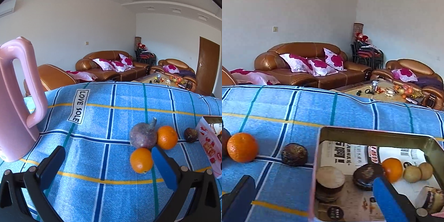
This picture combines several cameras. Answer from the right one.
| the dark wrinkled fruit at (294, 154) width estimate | 4 centimeters |
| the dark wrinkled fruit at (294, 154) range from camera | 22 centimeters |
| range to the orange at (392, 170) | 19 centimeters |
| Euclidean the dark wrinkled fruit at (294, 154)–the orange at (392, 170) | 13 centimeters |
